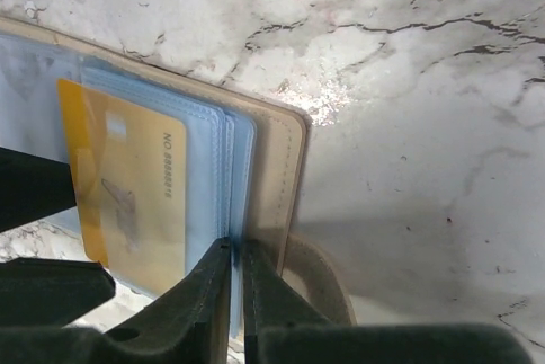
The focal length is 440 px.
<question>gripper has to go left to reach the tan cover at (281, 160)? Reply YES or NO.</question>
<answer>NO.</answer>
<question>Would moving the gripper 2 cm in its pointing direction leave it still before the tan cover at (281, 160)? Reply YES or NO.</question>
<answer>NO.</answer>
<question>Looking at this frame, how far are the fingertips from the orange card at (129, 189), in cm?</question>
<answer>4.6 cm.</answer>
